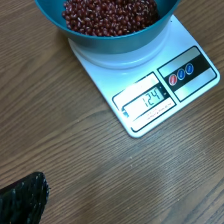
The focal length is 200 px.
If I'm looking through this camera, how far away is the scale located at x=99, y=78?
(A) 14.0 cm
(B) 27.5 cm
B
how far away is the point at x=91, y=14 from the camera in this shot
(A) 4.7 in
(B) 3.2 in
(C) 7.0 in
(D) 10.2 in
D
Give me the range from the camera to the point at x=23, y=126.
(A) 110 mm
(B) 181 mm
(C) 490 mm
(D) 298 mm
D
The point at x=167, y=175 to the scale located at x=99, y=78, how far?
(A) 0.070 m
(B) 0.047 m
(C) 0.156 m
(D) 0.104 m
C
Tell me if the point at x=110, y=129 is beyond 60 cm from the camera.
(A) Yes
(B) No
B
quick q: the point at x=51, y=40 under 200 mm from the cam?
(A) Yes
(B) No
B
